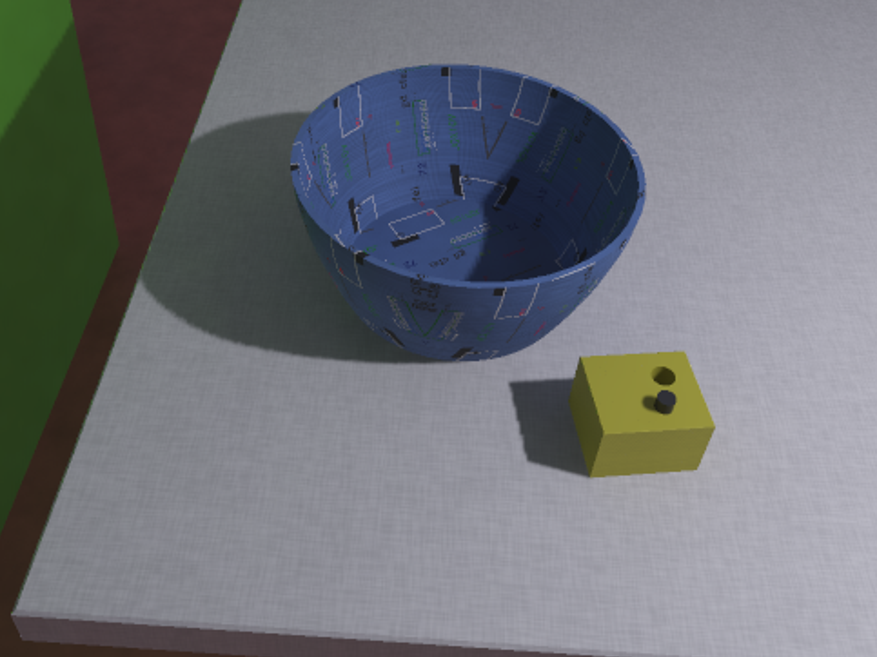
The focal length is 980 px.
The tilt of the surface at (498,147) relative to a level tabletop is 70°.
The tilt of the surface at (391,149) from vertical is 20°.
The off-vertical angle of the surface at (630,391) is 90°.
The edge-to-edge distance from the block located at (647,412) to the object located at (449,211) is 1 in.
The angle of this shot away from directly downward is 42°.
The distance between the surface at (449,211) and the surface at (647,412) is 9 in.
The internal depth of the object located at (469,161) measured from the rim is 4 in.
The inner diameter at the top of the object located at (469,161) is 8 in.
